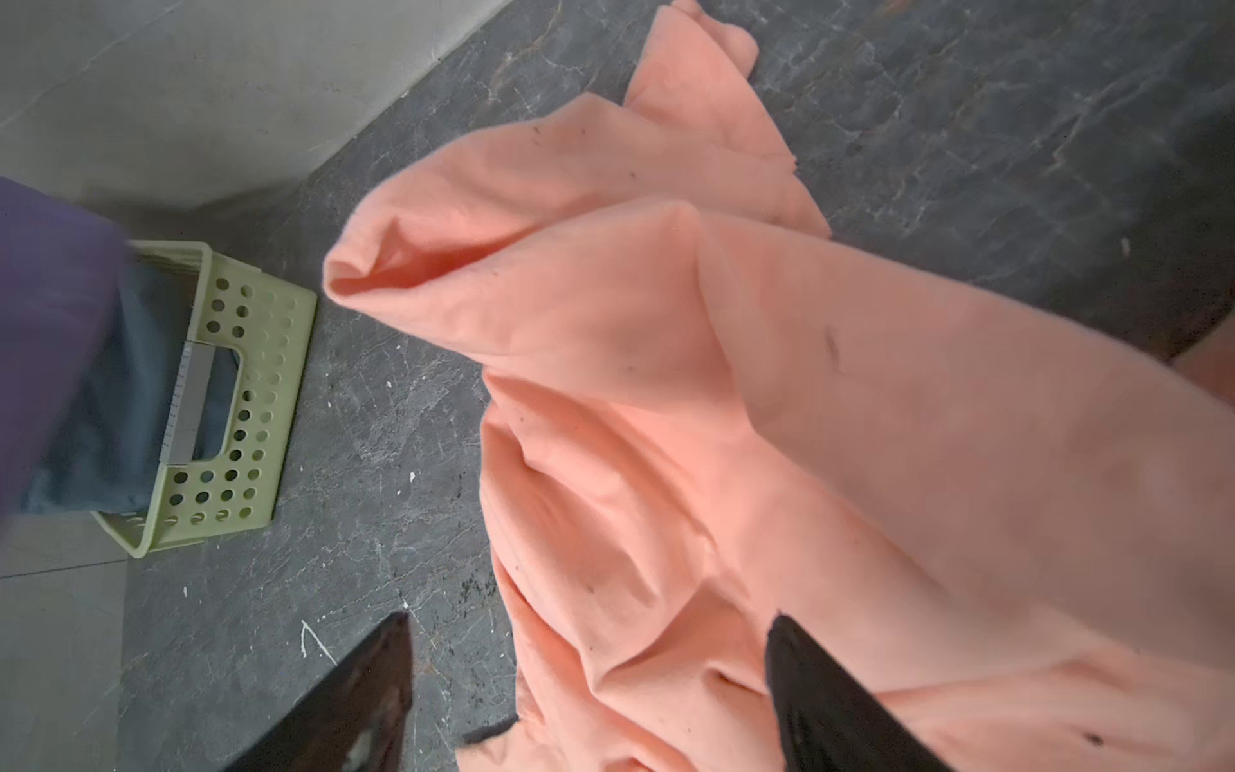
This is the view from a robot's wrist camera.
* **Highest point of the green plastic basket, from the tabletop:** 8.3 centimeters.
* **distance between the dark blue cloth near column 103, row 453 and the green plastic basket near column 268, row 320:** 15.5 centimeters.
